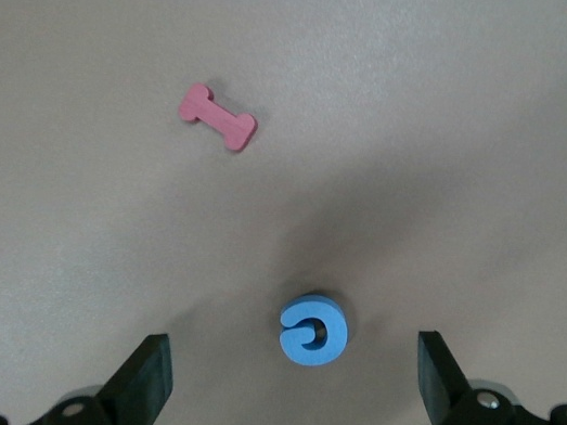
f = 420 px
- the blue C-shaped letter grasp width: 3.0 cm
- measured depth of the blue C-shaped letter: 19.2 cm
